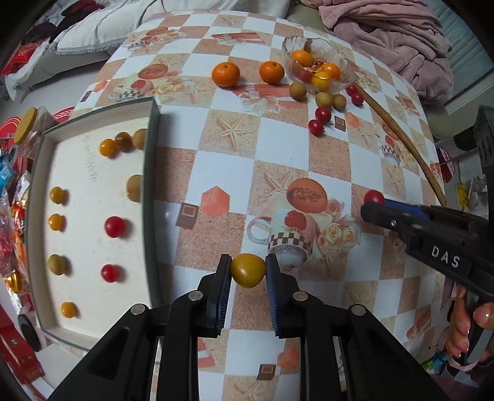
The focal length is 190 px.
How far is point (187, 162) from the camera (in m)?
0.20
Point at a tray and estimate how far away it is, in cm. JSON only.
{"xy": [95, 171], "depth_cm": 17.7}
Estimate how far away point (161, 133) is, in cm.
20.3
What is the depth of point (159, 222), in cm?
18.6
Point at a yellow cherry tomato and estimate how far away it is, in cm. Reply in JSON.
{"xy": [247, 267], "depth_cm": 10.9}
